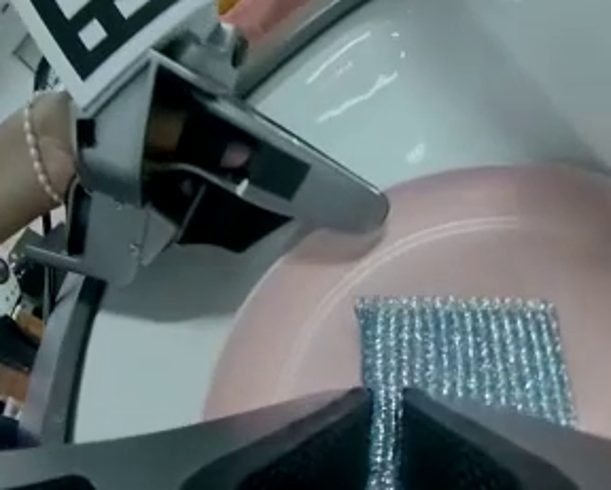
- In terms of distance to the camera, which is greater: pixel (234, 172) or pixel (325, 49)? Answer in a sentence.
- Pixel (325, 49) is farther.
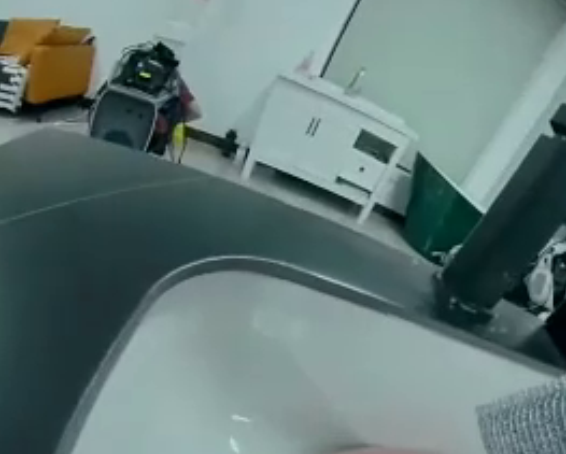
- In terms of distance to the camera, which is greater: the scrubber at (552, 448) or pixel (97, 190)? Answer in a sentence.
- Pixel (97, 190) is farther.
